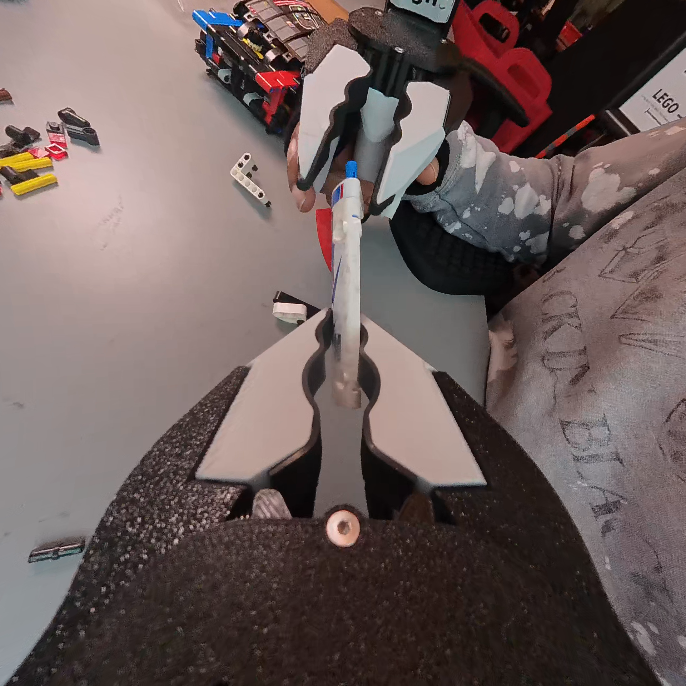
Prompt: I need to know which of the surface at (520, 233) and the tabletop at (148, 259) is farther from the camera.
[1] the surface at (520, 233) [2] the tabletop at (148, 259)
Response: 1

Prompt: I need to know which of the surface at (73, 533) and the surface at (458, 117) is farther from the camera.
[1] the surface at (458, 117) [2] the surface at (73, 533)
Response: 1

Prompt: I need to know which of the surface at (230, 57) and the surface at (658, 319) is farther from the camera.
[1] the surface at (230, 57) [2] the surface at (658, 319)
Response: 1

